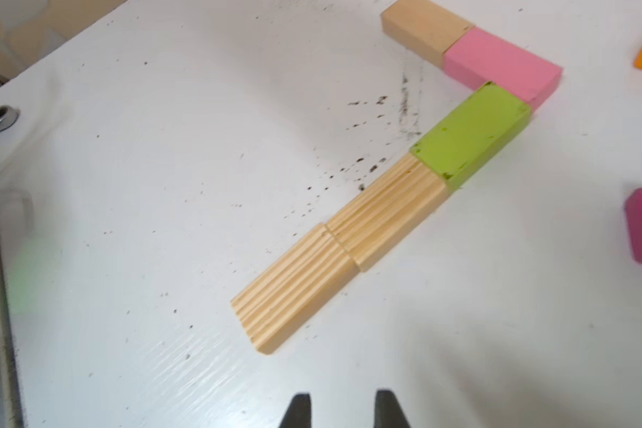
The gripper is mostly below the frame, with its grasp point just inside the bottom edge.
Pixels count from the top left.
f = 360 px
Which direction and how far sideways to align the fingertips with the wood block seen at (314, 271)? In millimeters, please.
From here, 12 mm to the left.
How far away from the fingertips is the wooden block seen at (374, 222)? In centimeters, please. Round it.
My estimate: 10 cm.
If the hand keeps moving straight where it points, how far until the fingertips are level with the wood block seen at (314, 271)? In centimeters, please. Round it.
Around 9 cm to go.
